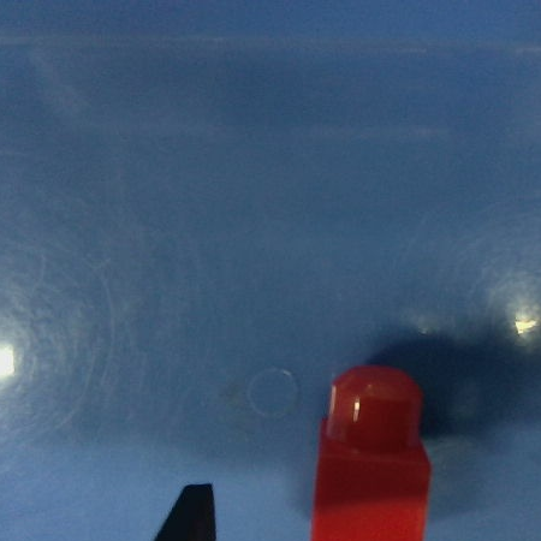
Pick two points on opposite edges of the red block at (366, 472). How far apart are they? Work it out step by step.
True span ≈ 3.0 cm
Edge pixels: (318, 469), (428, 478)
Span in the image = √((428 - 318)² + (478 - 469)²) = 110 px
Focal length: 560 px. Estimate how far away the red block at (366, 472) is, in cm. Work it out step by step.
Depth = focal length · true span / span in the image = 560 · 3.0 / 110 = 15.3 cm
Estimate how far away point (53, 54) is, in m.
0.161
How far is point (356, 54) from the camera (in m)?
0.163
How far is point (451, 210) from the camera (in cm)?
17.1
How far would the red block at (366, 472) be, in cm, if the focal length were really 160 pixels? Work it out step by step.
Depth = focal length · true span / span in the image = 160 · 3.0 / 110 = 4.4 cm
